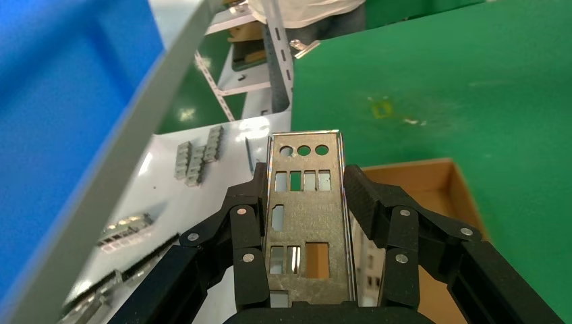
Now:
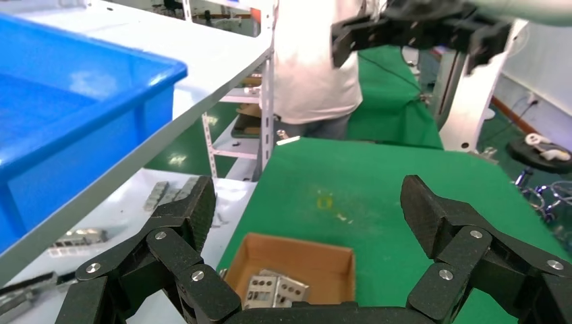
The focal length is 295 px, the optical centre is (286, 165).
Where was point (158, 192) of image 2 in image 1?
[184, 156]
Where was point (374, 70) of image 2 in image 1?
out of view
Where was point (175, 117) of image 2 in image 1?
[167, 46]
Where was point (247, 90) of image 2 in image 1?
[233, 9]
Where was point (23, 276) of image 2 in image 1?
[89, 282]
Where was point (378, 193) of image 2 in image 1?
[443, 78]
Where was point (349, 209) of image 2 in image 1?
[415, 108]
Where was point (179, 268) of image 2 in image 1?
on the gripper
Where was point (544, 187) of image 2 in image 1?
out of view
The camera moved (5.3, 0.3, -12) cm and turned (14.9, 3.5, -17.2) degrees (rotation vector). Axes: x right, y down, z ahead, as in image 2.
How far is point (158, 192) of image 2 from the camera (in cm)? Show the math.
In image 1: (184, 156)
Lens distortion: small
Corrected for the turn = (184, 156) rotated by (-14.9, -3.5, 17.2) degrees = (158, 199)
Parallax in y = 199 − 192 = 7 px, too small to triangulate
Estimated depth ≈ 83.2 cm
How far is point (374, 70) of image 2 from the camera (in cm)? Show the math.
In image 1: out of view, so can't triangulate
Estimated depth ≈ 139.4 cm
